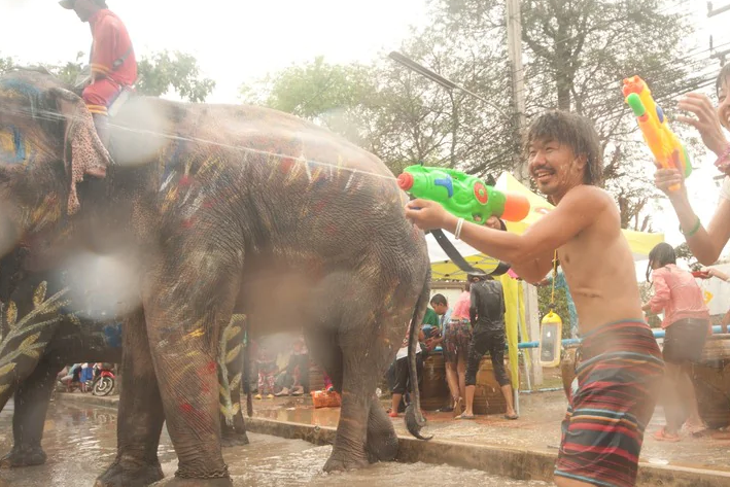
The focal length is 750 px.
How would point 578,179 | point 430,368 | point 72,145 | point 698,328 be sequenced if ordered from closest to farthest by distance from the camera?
point 578,179 → point 72,145 → point 698,328 → point 430,368

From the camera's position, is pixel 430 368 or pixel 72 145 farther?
pixel 430 368

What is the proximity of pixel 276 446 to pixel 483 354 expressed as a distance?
113 inches

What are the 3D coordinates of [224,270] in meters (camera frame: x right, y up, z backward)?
(-0.84, -0.16, -4.57)

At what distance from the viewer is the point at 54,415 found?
13.0 meters

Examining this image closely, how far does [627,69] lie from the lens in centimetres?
1800

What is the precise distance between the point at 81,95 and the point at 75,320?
2354mm

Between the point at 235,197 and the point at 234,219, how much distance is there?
0.52 ft

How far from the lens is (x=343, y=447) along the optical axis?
17.0ft

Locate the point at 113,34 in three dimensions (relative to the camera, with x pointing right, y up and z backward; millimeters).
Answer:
(-1644, 1369, -4963)

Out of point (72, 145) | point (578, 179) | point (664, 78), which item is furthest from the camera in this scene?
point (664, 78)

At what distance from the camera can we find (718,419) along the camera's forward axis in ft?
20.9

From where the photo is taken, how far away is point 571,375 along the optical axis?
6.74 meters

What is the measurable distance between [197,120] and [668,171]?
3.34m

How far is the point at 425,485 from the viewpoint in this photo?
448 centimetres

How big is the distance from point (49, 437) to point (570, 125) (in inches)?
316

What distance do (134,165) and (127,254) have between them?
559 mm

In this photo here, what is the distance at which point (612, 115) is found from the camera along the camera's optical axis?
61.9ft

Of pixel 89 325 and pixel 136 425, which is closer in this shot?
pixel 136 425

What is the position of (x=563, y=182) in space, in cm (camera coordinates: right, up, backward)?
(68, 21, -257)

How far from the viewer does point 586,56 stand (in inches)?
758

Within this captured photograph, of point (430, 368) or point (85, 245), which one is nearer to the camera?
point (85, 245)

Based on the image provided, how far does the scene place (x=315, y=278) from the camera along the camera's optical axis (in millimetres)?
5167
